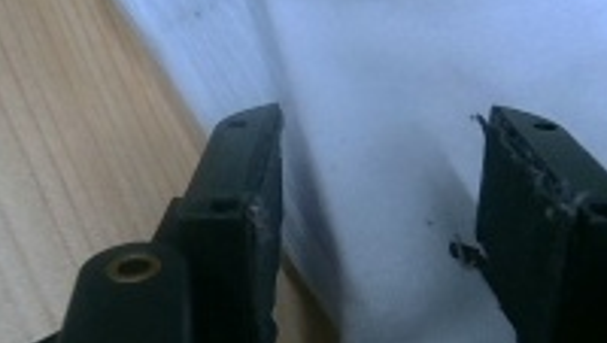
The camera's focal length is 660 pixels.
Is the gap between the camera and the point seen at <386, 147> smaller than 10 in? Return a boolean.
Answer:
true
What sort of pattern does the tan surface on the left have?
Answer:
It has fine, streaky lines like wood grain.
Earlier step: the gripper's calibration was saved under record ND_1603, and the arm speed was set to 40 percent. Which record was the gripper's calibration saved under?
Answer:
It was saved under record ND_1603.
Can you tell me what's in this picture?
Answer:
A blurry close-up shows two dark gripper fingers held open over a pale, whitish-blue material lying on a light wood-grained surface.
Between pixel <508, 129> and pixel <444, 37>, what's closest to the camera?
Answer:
pixel <508, 129>
